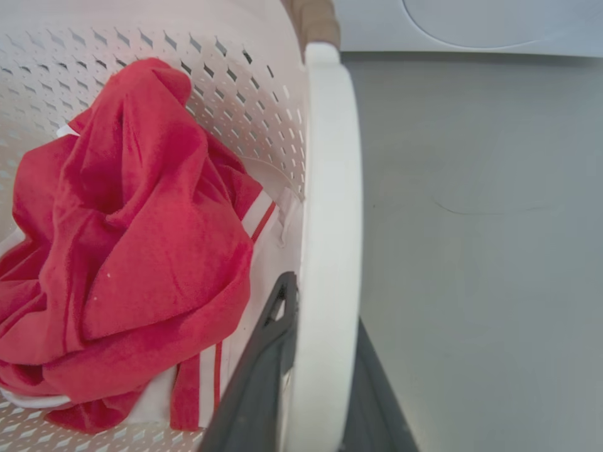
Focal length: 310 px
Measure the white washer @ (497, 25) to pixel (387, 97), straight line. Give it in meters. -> 0.076m
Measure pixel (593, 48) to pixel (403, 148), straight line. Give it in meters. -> 0.122m
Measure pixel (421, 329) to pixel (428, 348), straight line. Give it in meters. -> 0.012m
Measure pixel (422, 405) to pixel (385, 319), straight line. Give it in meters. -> 0.058m
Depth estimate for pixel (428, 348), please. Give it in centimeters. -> It's about 19.8cm away.
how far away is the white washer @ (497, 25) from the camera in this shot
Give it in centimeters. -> The camera is 16.7cm from the white washer @ (497, 25).
